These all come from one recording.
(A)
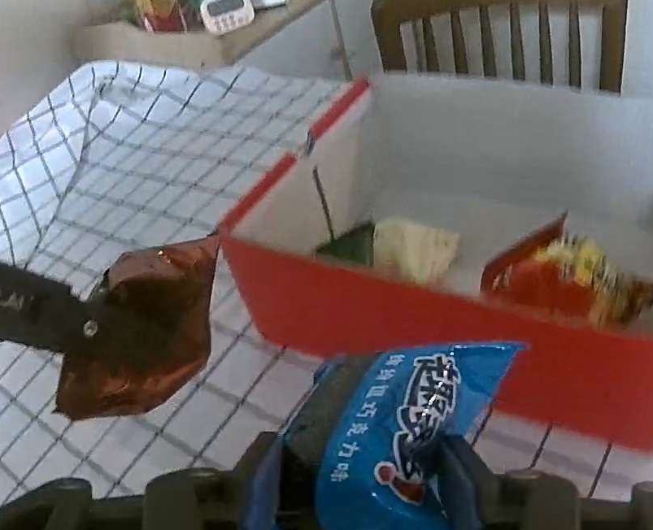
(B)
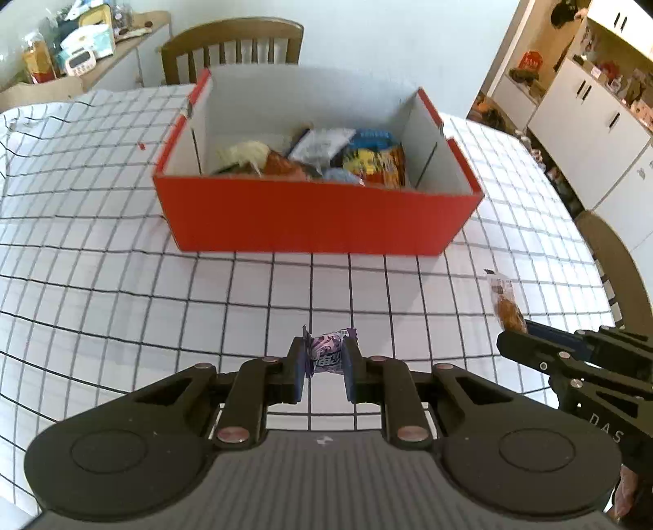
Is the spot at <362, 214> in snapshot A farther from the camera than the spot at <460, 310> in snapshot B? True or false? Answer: True.
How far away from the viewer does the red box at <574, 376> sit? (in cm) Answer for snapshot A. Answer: 28.4 centimetres.
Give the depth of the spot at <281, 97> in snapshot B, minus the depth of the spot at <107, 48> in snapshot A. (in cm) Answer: -55.1 centimetres.
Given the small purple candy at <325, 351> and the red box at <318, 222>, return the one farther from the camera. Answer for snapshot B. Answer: The red box.
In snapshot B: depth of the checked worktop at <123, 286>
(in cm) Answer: 25.7 centimetres.
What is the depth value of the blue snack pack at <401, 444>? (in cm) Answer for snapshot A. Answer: 12.1 centimetres.
